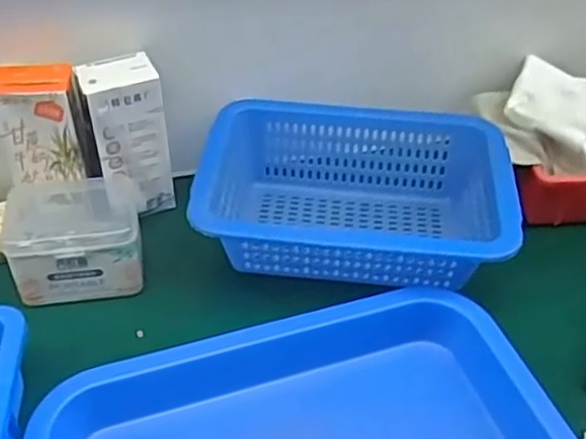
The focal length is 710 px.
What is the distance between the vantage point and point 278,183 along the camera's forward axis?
1.998 ft

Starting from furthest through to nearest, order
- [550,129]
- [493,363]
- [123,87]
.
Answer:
[550,129], [123,87], [493,363]

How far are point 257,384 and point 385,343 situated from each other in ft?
0.311

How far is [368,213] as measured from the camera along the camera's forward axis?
0.592 meters

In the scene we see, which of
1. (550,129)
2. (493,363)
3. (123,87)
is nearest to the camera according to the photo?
(493,363)

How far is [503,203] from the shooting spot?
506 millimetres

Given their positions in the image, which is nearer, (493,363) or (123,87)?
(493,363)

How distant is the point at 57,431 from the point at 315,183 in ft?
0.984

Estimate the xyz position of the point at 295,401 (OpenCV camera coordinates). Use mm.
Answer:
(1, 127, 494)

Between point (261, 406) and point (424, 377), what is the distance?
0.377 ft

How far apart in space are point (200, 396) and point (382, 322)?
137mm

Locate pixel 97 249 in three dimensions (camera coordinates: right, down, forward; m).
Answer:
(-0.135, 0.021, 0.484)

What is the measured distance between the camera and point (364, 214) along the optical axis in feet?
1.937

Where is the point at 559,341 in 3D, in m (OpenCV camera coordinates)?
(0.247, 0.113, 0.661)

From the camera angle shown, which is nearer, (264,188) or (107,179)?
(107,179)

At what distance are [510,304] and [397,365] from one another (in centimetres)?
23.2

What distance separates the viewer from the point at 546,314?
656 millimetres

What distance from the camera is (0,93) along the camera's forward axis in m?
0.488

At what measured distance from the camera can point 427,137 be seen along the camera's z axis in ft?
1.907

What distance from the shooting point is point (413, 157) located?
591 mm

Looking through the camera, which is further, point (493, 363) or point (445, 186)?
point (445, 186)

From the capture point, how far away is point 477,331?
1.514ft

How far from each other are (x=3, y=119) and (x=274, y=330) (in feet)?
0.804
